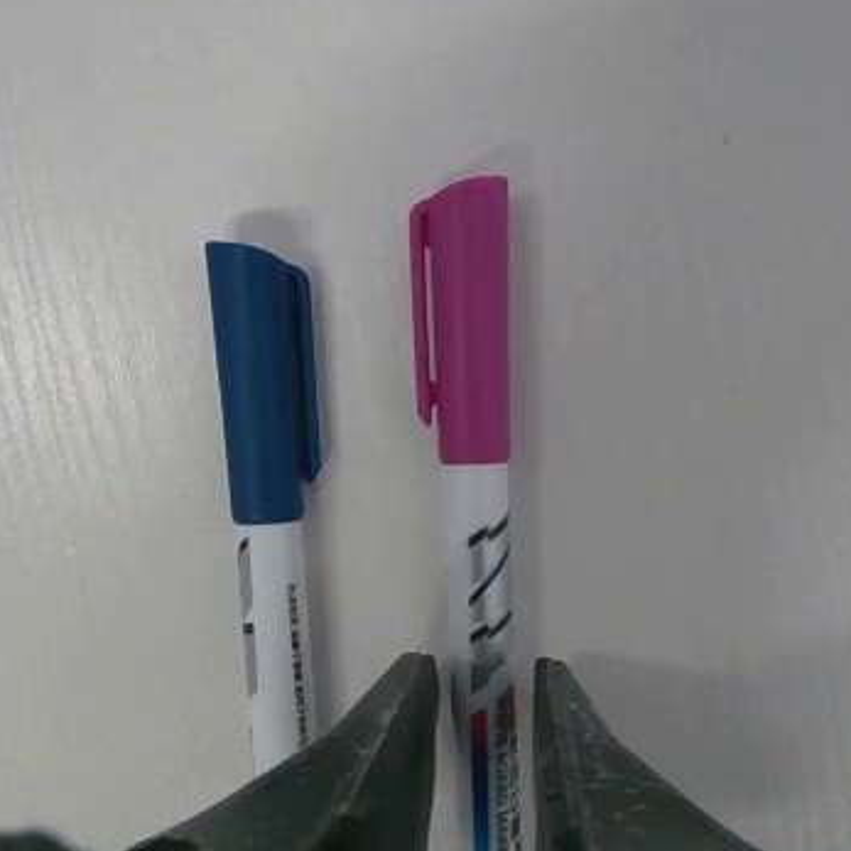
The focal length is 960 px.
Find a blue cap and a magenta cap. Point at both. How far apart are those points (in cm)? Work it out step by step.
Blue cap: pixel (263, 322), depth ≈ 14.1 cm
Magenta cap: pixel (459, 231), depth ≈ 13.5 cm
Gap in the image plane ≈ 3.1 cm
Depth gap = 14.1 - 13.5 = 0.6 cm
Distance = sqrt(gap in the image plane^2 + depth gap^2) = sqrt(3.1^2 + 0.6^2) = 3.2 cm
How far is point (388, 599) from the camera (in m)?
0.153
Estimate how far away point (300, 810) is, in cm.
8.6
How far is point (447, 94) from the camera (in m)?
0.145
